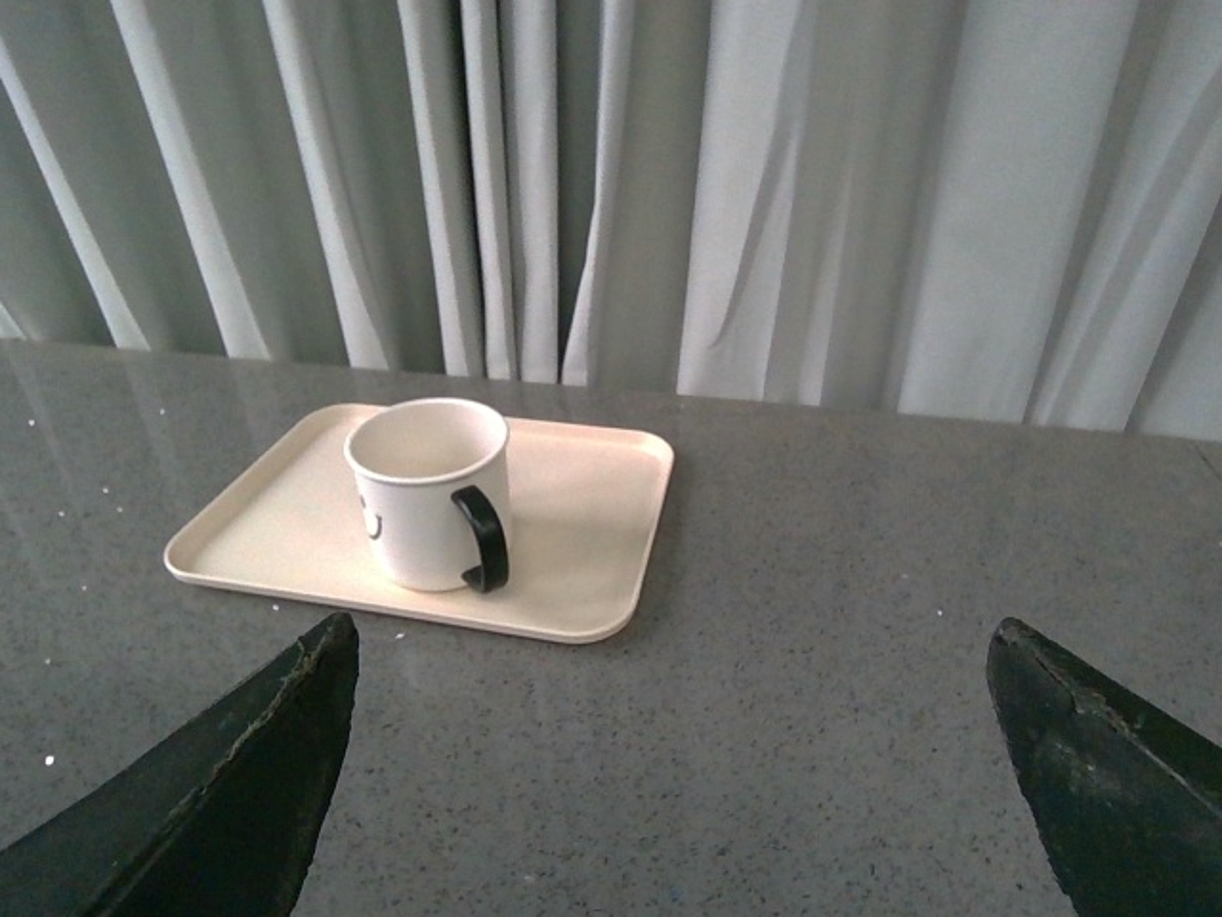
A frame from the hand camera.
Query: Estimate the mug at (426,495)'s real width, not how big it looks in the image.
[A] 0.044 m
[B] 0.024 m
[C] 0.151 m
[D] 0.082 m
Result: [D] 0.082 m
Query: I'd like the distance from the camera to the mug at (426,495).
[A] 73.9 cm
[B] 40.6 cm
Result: [B] 40.6 cm
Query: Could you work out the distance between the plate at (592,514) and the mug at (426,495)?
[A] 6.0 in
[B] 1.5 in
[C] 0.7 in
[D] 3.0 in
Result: [A] 6.0 in
